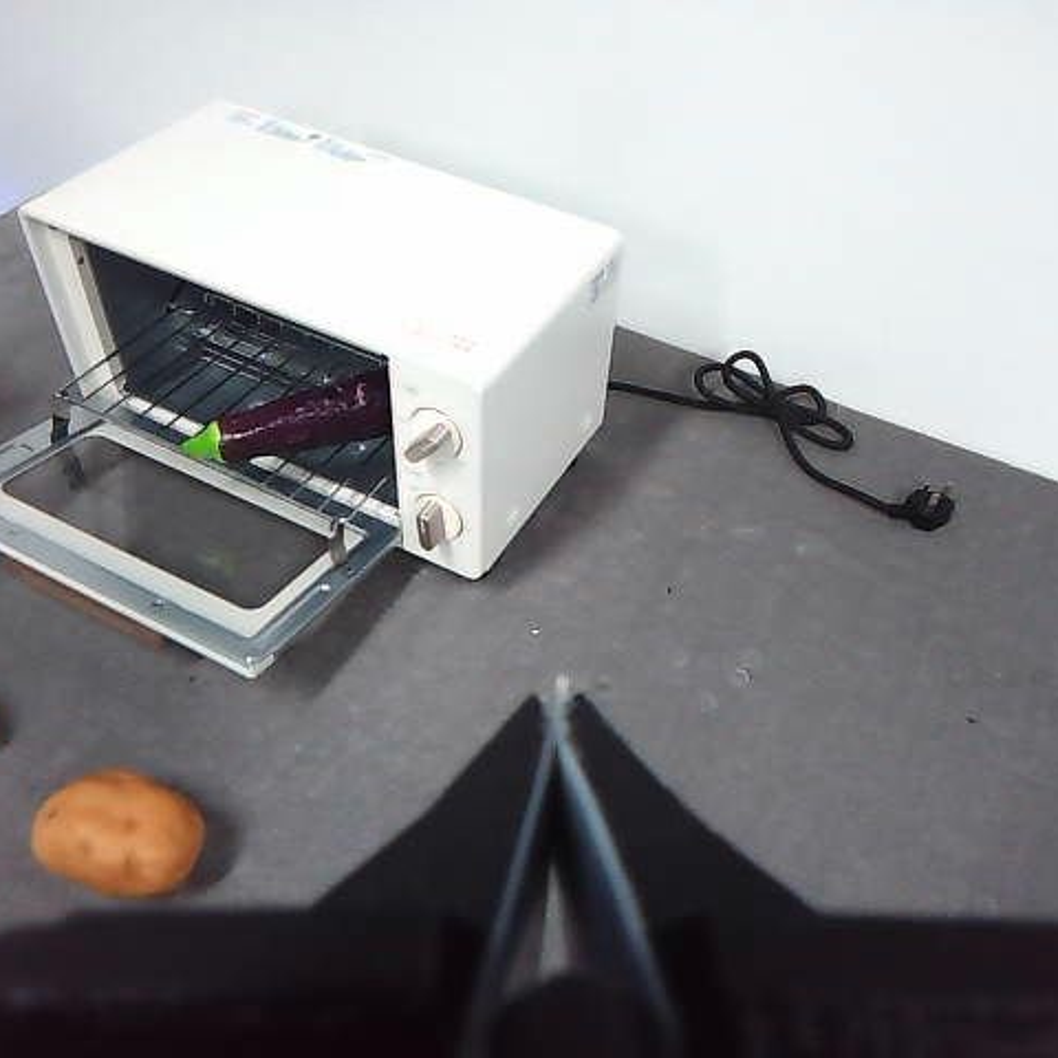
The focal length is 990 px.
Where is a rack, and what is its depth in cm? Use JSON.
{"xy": [217, 358], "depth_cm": 85.4}
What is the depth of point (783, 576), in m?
0.768
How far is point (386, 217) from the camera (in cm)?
69.2
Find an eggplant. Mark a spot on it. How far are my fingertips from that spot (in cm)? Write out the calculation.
Where the fingertips would meet: pixel (559, 717), depth ≈ 13.4 cm
Eggplant: pixel (349, 408), depth ≈ 67.2 cm
Ahead = object depth - fingertip depth = 67.2 - 13.4 = 53.8 cm
Right of the fingertips ≈ -14.2 cm
Down from the fingertips ≈ -10.5 cm
Total distance = √(ahead² + right² + down²) = √(53.8² + (-14.2)² + (-10.5)²) = 56.6 cm
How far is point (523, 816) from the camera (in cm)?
9.5
